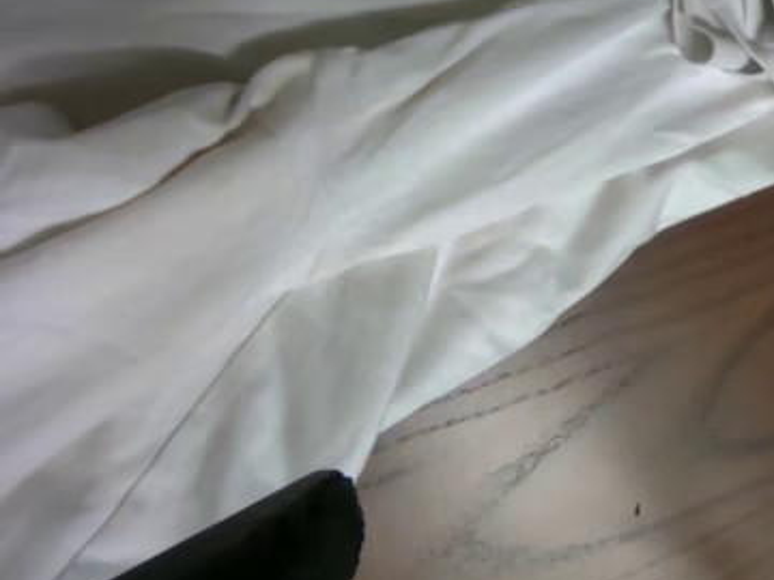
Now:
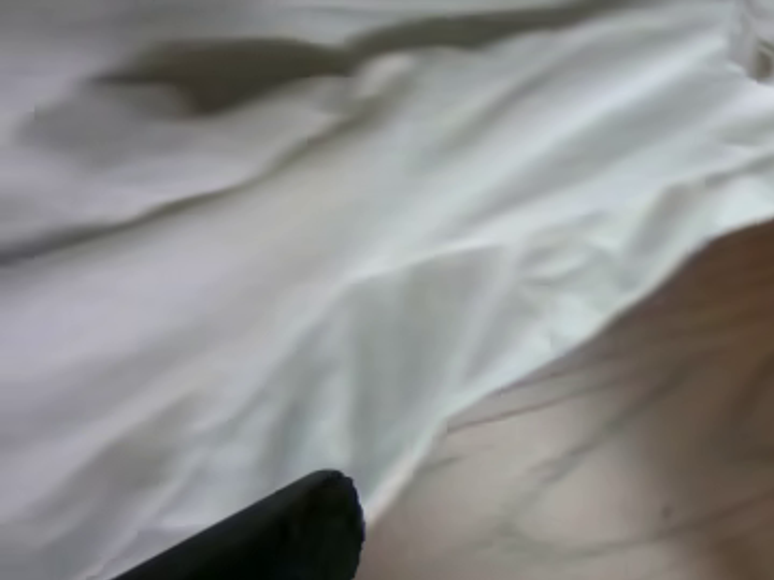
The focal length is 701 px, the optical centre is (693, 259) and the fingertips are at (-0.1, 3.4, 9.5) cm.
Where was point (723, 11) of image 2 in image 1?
out of view
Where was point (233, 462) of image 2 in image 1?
[162, 489]
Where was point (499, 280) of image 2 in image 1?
[431, 286]
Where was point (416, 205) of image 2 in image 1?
[326, 215]
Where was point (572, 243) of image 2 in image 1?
[508, 244]
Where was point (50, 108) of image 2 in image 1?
out of view
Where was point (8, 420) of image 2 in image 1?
out of view
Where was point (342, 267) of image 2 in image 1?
[257, 282]
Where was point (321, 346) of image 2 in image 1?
[248, 363]
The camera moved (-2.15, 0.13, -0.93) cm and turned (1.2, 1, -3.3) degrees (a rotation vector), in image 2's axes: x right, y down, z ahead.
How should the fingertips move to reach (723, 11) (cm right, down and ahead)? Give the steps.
Same point in image 1: out of view, so can't triangulate
Depth ≈ 21.3 cm
Right of the camera = (x - centre x) * depth / focal length = (723 - 693) * 21.3 / 701 = 0.9 cm
Down from the camera = (y - centre y) * depth / focal length = (11 - 259) * 21.3 / 701 = -7.5 cm
From the fingertips = (right, down, depth) - fingertips = (0.9, -7.5, 21.3) - (-0.1, 3.4, 9.5) = (1.0, -10.9, 11.8) cm
Would the fingertips close on that exact spot? no
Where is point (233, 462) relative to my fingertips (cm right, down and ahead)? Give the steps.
Same point in image 1: (162, 489)
Lens distortion: small
Without the rotation = (162, 489) rotated by (-1.2, -1, 3.3) degrees = (126, 477)
Disparity in x = 126 - 233 = -107 px
Pixels from centre = 126 - 693 = -567 px
Depth = (focal length * move right - pixels from centre * move ahead) / disparity = (701 * (-2.15) - (-567) * (-0.93)) / (-107) = (-1507.15 - 527.31) / (-107) = -2034.46 / (-107) = 19.0 cm
Right of the camera ≈ -12.6 cm
Down from the camera ≈ 5.6 cm
From the fingertips = (right, down, depth) - fingertips = (-12.6, 5.6, 19.0) - (-0.1, 3.4, 9.5) = (-12.5, 2.2, 9.5) cm
Would the fingertips close on that exact spot? no
